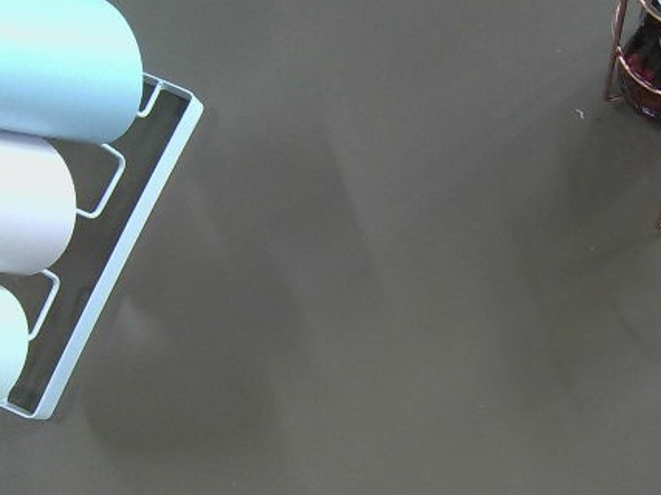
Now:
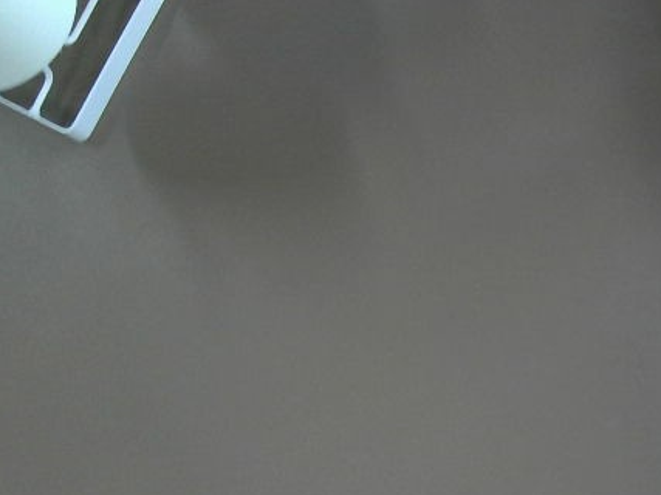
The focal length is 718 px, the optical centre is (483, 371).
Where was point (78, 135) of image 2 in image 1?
[41, 415]
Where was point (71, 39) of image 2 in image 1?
[34, 334]
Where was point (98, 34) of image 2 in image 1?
[57, 324]
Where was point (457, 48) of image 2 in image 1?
[361, 314]
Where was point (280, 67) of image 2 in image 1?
[213, 341]
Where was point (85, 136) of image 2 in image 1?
[48, 415]
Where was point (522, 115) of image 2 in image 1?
[421, 367]
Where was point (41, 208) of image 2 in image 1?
[12, 478]
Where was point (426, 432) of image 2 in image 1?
out of view
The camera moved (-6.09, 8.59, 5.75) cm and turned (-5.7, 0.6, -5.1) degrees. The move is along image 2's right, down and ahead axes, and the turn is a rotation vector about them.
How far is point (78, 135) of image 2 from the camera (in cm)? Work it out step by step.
In image 1: (41, 415)
Lens distortion: small
Corrected for the turn = (41, 415) rotated by (5.7, -0.6, 5.1) degrees = (31, 304)
Shift in y = 304 - 135 = 169 px
Pixels from centre = 304 - 371 = -67 px
Depth = (focal length * move down - pixels from centre * move ahead) / shift = (718 * 8.59 - (-67) * 5.75) / 169 = (6167.62 - (-385.25)) / 169 = 6552.87 / 169 = 38.8 cm
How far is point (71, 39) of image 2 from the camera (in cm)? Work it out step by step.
In image 1: (34, 334)
Lens distortion: small
Corrected for the turn = (34, 334) rotated by (5.7, -0.6, 5.1) degrees = (26, 220)
Shift in y = 220 - 39 = 181 px
Pixels from centre = 220 - 371 = -151 px
Depth = (focal length * move down - pixels from centre * move ahead) / shift = (718 * 8.59 - (-151) * 5.75) / 181 = (6167.62 - (-868.25)) / 181 = 7035.87 / 181 = 38.9 cm
